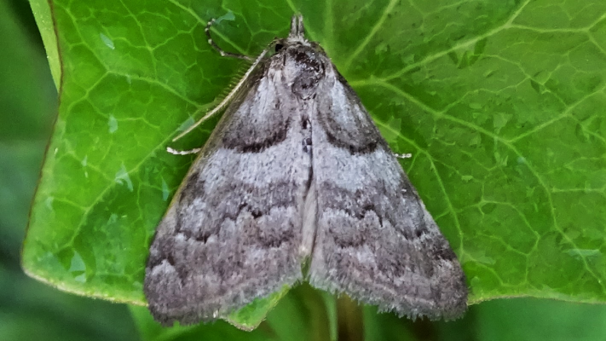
**how wide the gray moth located at (299, 204) is? [cm]**
About 1.2 cm.

**what is distance of the gray moth located at (299, 204) to the camera
[cm]**
About 3.1 cm.

